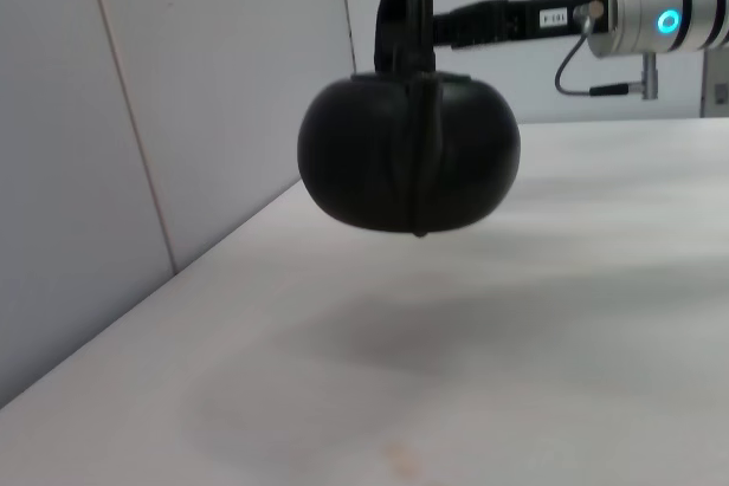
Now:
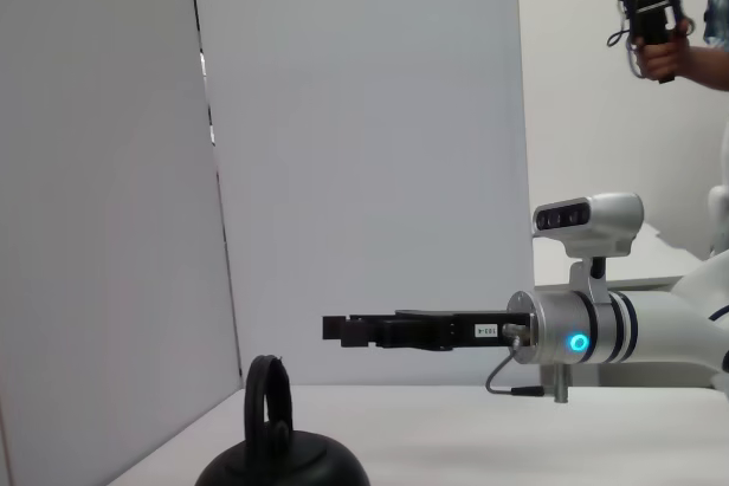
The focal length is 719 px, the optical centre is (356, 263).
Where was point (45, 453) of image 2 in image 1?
[186, 187]
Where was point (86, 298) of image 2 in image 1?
[206, 25]
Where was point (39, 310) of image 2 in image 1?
[162, 36]
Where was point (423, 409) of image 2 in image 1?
[563, 147]
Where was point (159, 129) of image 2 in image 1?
out of view
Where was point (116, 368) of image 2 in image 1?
[242, 104]
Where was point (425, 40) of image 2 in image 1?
out of view
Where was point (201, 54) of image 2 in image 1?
out of view
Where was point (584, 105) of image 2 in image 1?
out of view
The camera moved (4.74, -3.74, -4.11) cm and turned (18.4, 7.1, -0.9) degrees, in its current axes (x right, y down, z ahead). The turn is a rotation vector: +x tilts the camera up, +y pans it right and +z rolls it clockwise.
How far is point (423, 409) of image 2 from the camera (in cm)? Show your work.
Same point in image 1: (563, 147)
Lens distortion: small
With the camera's turn undone = (563, 147) rotated by (-18.4, -7.1, 0.9) degrees = (469, 383)
Parallax in x = 469 - 423 = 46 px
Pixels from centre = 469 - 356 = 113 px
Depth = (focal length × move right - pixels from centre × move ahead) / parallax = (719 × 4.74 - 113 × (-4.11)) / 46 = (3408.06 - (-464.43)) / 46 = 3872.49 / 46 = 84.2 cm
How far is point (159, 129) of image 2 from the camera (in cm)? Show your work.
Same point in image 1: out of view, so can't triangulate
Depth ≈ 83.4 cm
